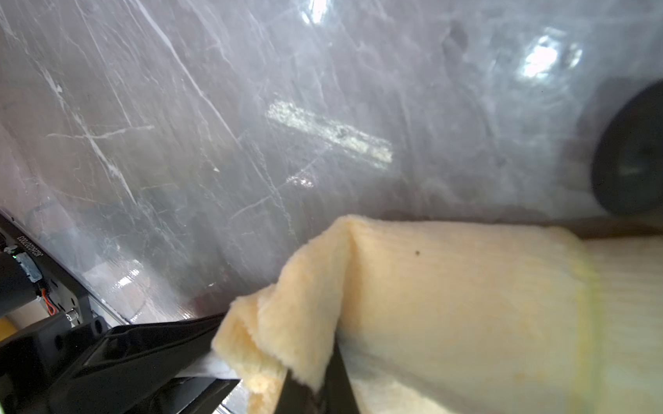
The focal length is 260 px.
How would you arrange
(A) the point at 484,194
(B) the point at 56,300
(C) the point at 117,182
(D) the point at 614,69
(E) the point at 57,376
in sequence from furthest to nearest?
1. (B) the point at 56,300
2. (C) the point at 117,182
3. (E) the point at 57,376
4. (A) the point at 484,194
5. (D) the point at 614,69

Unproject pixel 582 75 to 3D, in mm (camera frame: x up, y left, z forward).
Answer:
(31, -62, 67)

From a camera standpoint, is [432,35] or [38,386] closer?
[432,35]

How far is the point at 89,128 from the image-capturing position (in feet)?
0.534

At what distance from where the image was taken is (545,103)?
72mm

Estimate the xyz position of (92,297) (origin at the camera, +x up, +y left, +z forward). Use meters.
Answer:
(-0.091, 0.258, 0.273)

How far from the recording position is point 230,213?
137mm

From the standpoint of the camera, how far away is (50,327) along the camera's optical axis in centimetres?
12.6

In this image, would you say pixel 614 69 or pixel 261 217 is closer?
pixel 614 69

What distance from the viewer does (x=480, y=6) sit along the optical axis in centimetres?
6.9

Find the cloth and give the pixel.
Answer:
(457, 309)

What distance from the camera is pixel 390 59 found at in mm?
82

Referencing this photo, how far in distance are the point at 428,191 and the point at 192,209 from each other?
5.01 inches

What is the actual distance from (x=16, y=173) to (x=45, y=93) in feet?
0.458

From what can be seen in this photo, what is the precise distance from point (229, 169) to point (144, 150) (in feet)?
0.213

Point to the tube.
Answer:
(649, 149)

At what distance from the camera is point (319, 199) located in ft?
0.366

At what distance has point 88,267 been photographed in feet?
0.811

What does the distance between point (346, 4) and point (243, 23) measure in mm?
42
